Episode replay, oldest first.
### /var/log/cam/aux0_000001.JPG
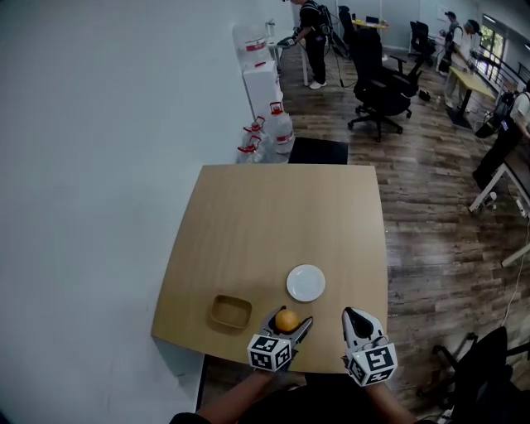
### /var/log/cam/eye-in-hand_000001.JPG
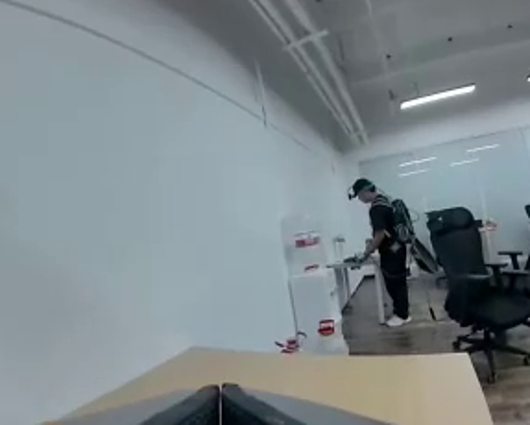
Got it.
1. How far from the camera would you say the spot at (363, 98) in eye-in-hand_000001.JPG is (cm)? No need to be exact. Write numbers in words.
four hundred seventy-six centimetres
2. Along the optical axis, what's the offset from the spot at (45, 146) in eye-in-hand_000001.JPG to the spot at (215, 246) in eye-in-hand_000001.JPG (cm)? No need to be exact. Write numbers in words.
sixty-five centimetres
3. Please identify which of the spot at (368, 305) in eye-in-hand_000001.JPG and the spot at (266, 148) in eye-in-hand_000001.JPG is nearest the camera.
the spot at (266, 148) in eye-in-hand_000001.JPG
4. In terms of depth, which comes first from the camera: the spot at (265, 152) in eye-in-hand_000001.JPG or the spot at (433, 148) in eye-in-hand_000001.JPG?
the spot at (265, 152) in eye-in-hand_000001.JPG
